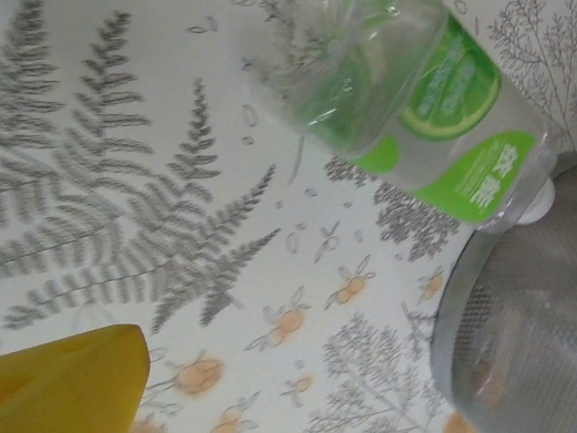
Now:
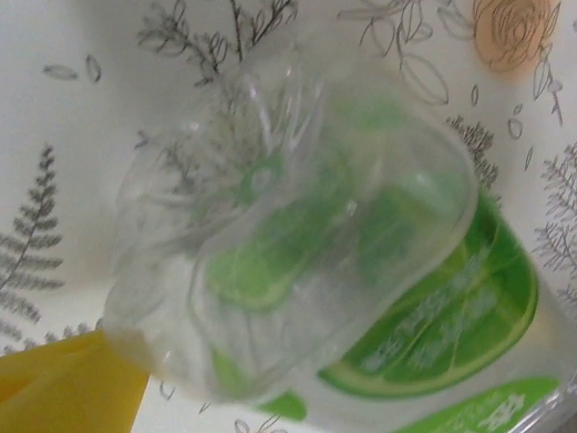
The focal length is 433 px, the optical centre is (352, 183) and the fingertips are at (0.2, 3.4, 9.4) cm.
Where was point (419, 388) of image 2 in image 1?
[450, 131]
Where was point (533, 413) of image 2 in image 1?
[526, 165]
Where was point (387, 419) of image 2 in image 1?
[438, 158]
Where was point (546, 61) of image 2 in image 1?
out of view
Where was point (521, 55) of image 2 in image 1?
out of view
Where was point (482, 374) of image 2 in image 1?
[483, 123]
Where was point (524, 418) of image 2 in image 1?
[522, 168]
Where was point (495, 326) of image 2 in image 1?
[480, 86]
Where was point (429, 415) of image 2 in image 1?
[461, 156]
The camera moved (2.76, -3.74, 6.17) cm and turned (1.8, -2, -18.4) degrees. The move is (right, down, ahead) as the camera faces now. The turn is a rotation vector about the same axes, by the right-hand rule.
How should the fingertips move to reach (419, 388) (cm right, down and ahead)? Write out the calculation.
Match in image 1: (450, 131)
Lens distortion: small
Without the rotation = (450, 131) rotated by (-1.8, 2, 18.4) degrees = (475, 180)
Disparity in y = 180 − 388 = -208 px
Pixels from centre = 180 − 183 = -3 px
Depth = (focal length × move down − pixels from centre × move ahead) ÷ disparity = (433 × (-3.74) − (-3) × 6.17) ÷ (-208) = (-1619.42 − (-18.51)) ÷ (-208) = -1600.91 ÷ (-208) = 7.7 cm
Right of the camera = (x − centre x) × depth ÷ focal length = (419 − 352) × 7.7 ÷ 433 = 1.2 cm
Down from the camera = (y − centre y) × depth ÷ focal length = (388 − 183) × 7.7 ÷ 433 = 3.6 cm
From the fingertips = (right, down, depth) − fingertips = (1.2, 3.6, 7.7) − (0.2, 3.4, 9.4) = (1.0, 0.2, -1.7) cm
Between the fingers? yes
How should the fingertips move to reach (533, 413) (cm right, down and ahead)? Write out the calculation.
Match in image 1: (526, 165)
Lens distortion: small
Without the rotation = (526, 165) rotated by (-1.8, 2, 18.4) degrees = (538, 237)
Disparity in y = 237 − 413 = -176 px
Pixels from centre = 237 − 183 = 54 px
Depth = (focal length × move down − pixels from centre × move ahead) ÷ disparity = (433 × (-3.74) − 54 × 6.17) ÷ (-176) = (-1619.42 − 333.18) ÷ (-176) = -1952.6 ÷ (-176) = 11.1 cm
Right of the camera = (x − centre x) × depth ÷ focal length = (533 − 352) × 11.1 ÷ 433 = 4.6 cm
Down from the camera = (y − centre y) × depth ÷ focal length = (413 − 183) × 11.1 ÷ 433 = 5.9 cm
From the fingertips = (right, down, depth) − fingertips = (4.6, 5.9, 11.1) − (0.2, 3.4, 9.4) = (4.4, 2.5, 1.7) cm
Between the fingers? no
